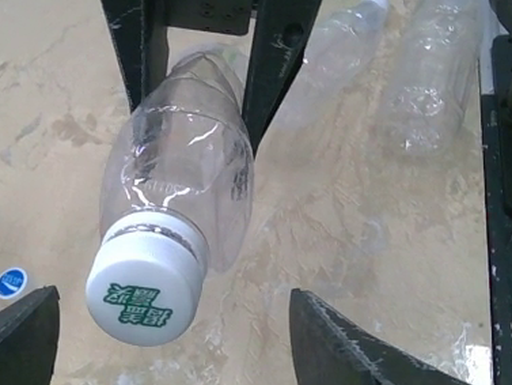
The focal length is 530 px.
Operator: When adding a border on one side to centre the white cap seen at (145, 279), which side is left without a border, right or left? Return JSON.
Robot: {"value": "right"}
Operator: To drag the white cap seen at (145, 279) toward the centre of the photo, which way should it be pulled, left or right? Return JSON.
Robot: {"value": "right"}
